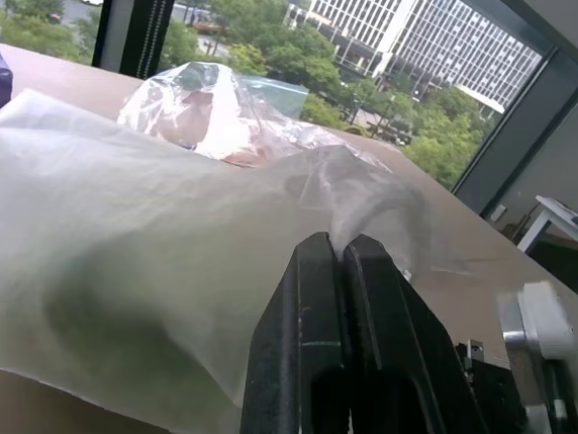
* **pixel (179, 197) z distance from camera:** 4.8 inches
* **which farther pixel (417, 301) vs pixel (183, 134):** Pixel (183, 134)
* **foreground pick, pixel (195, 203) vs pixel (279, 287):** Pixel (279, 287)
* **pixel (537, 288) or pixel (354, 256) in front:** Pixel (354, 256)
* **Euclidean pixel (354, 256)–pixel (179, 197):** 2.5 inches
